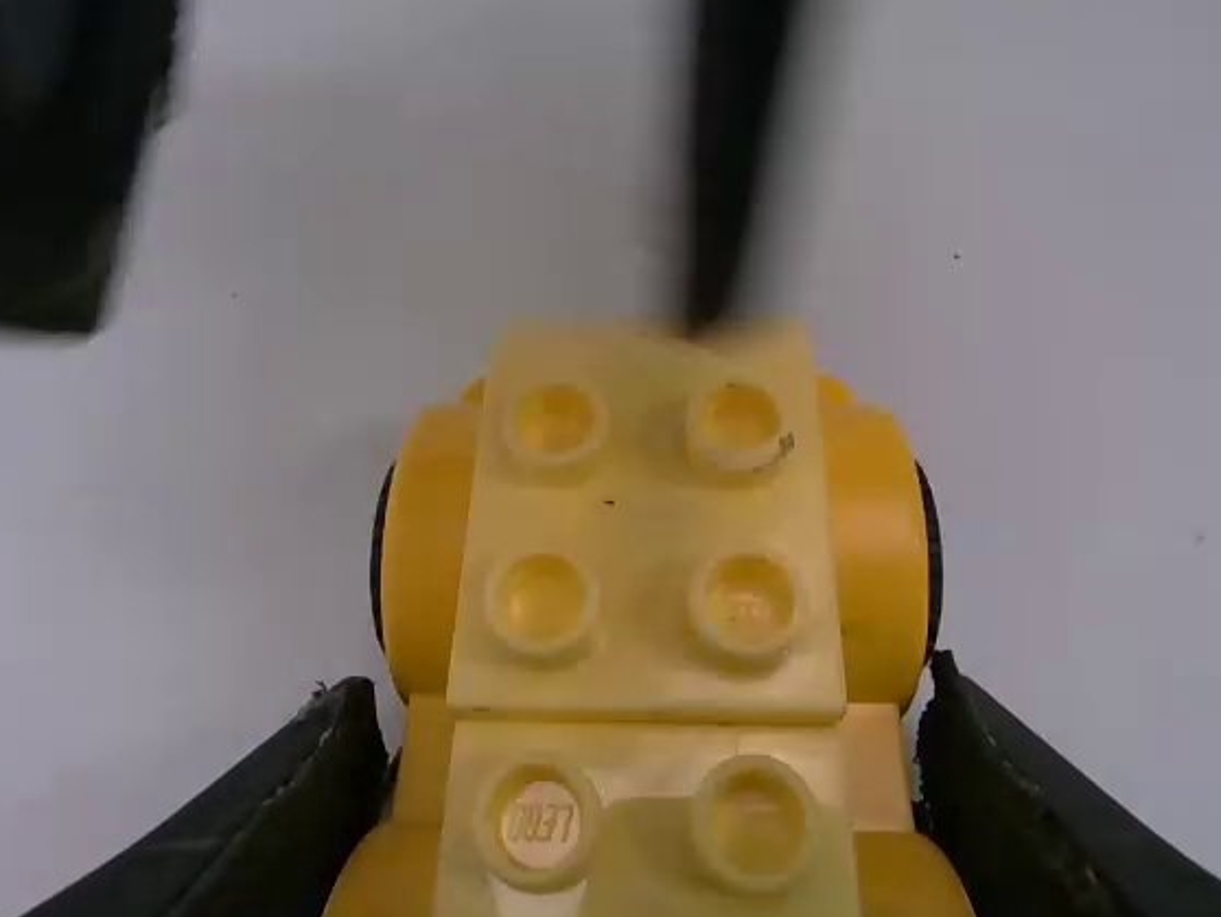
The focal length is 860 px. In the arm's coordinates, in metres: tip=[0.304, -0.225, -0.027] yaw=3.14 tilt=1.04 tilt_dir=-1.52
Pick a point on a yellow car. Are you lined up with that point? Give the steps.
Yellow car: at (644, 521)
Spot straight below the gripper: (635, 731)
Offset right in the image ~ 0.003 m
Offset up in the image ~ 0.010 m
Image right, in the arm's axes = (cos(yaw), sin(yaw)) = (cos(3.14), sin(3.14)) = (-1.000, 0.002)
Image up, in the arm's axes = (-sin(yaw), cos(yaw)) = (-0.002, -1.000)
Move = offset right * image right + offset up * image up = 0.003 * (-1.000, 0.002) + 0.010 * (-0.002, -1.000) = (-0.003, -0.010) m
Goal = tip + move = (0.304, -0.225) + (-0.003, -0.010) = (0.301, -0.235) m
Length of the move = sqrt((-0.003)**2 + (-0.010)**2) = 0.010 m
Lined up (within 0.02 m)? 0.010 < 0.02, so yes
